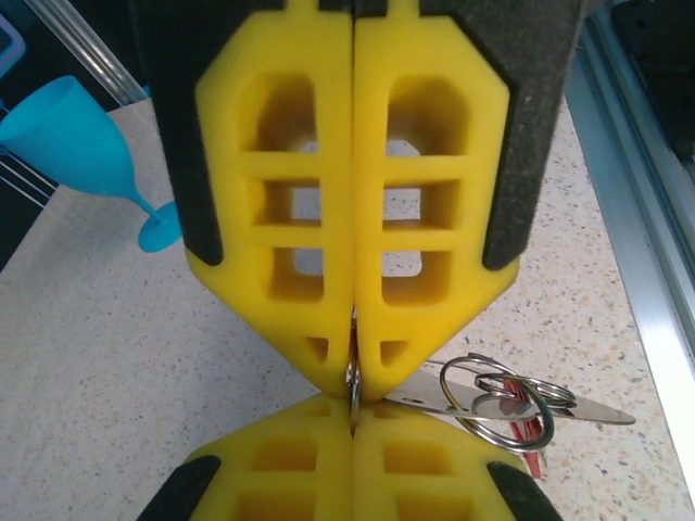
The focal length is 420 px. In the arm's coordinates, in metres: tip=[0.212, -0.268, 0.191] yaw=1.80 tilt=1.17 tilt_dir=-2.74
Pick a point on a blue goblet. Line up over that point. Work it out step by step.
Blue goblet: pixel (59, 129)
Going straight down, the gripper lands at: (353, 415)
Offset right in the picture ≈ -0.265 m
Offset up in the picture ≈ 0.261 m
Picture right, in the arm's axes = (cos(yaw), sin(yaw)) = (cos(1.80), sin(1.80)) = (-0.227, 0.974)
Picture up, in the arm's axes = (-sin(yaw), cos(yaw)) = (-0.974, -0.227)
Move = offset right × picture right + offset up × picture up = -0.265 × (-0.227, 0.974) + 0.261 × (-0.974, -0.227) = (-0.194, -0.317) m
New position = tip + move = (0.212, -0.268) + (-0.194, -0.317) = (0.018, -0.585) m
Distance to move = √((-0.194)² + (-0.317)²) = 0.372 m
Lined up before the move (within 0.02 m)? 0.372 ≥ 0.02, so no
